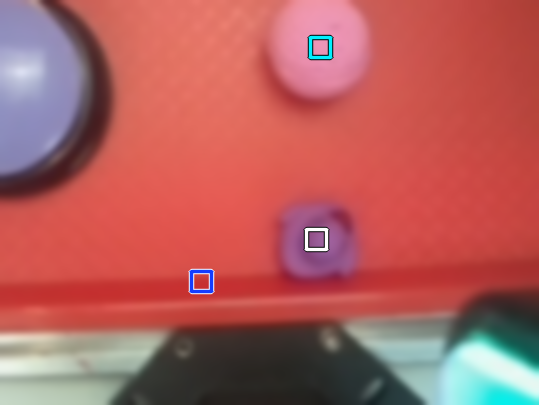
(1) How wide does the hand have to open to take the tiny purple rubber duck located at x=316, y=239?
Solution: 0.032 meters.
